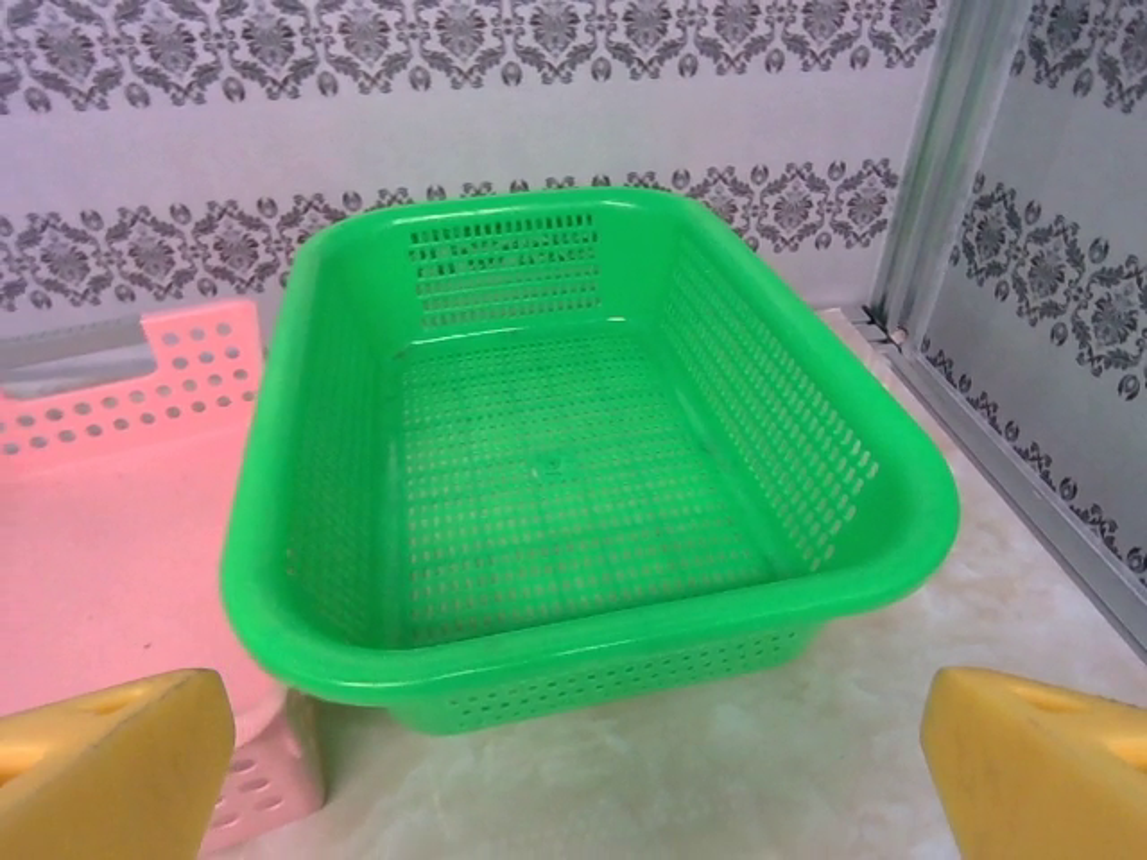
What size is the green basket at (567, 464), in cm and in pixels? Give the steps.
True size ~ 26.6 cm
Edges: (234, 510), (872, 377)
Size in pixels = sqrt((872 - 234)**2 + (510 - 377)**2) = 652 px
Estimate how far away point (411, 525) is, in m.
0.375
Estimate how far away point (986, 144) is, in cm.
48.7
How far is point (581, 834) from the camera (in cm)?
25.8
